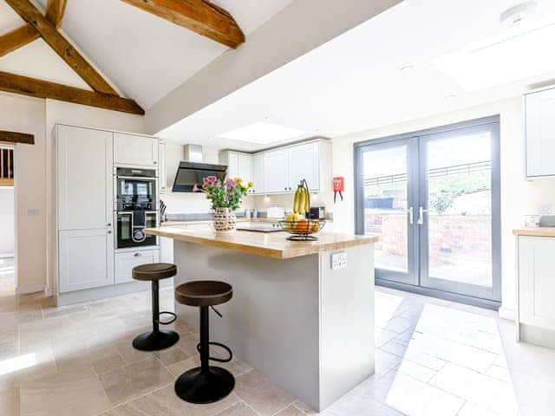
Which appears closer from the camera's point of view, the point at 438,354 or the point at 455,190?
the point at 438,354

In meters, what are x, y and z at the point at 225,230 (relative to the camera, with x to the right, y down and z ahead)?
(-0.47, 0.20, 2.65)

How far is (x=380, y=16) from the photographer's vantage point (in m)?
1.76

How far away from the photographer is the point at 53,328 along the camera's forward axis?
3.01 metres

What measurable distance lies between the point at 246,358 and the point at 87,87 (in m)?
4.37

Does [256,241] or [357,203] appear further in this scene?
[357,203]

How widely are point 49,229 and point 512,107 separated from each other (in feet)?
19.5

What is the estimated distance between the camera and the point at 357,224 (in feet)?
15.8

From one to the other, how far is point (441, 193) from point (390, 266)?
1.29 m

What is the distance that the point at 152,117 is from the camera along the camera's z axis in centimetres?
462

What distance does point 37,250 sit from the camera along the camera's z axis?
4.29 meters

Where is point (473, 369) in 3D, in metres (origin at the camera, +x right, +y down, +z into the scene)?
(1.44, 1.19, 2.17)

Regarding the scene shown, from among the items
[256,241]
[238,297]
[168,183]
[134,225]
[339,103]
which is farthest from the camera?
[168,183]

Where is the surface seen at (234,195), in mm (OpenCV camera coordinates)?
(-388, -114, 2670)

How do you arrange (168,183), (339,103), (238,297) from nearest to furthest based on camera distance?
(238,297)
(339,103)
(168,183)

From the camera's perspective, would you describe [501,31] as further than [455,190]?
No

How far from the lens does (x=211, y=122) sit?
3.96m

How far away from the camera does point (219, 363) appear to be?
228cm

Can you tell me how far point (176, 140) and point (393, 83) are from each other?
3.65 metres

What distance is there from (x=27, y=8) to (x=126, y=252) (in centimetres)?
333

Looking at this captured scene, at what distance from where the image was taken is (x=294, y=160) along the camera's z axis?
5.21 m

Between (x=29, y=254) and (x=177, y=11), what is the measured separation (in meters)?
4.01

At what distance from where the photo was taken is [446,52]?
2.18 meters
